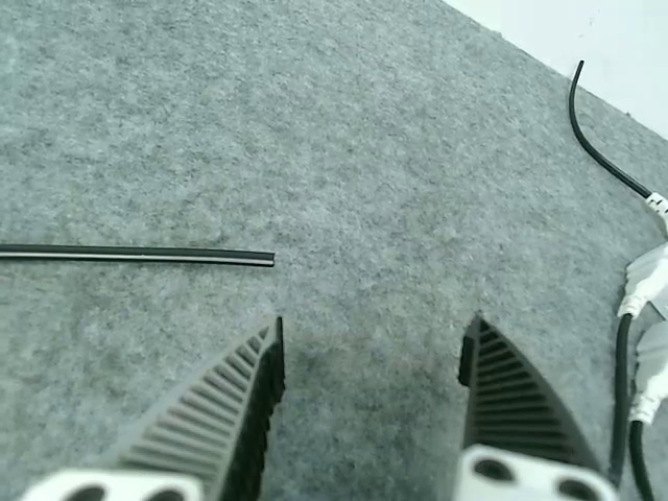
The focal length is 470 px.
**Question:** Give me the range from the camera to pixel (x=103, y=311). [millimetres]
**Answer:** Around 160mm.

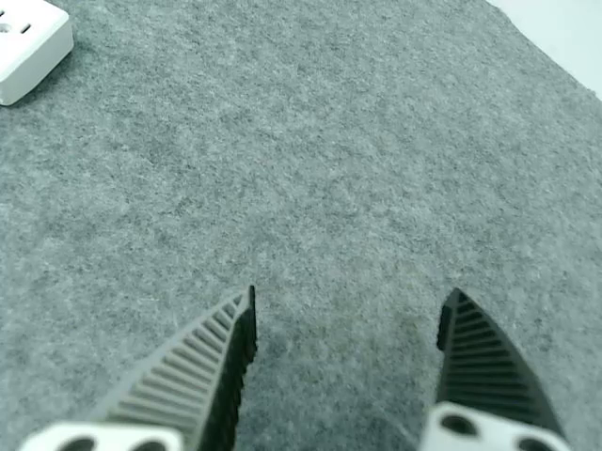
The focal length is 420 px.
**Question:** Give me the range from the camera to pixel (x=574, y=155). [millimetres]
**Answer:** Around 331mm.

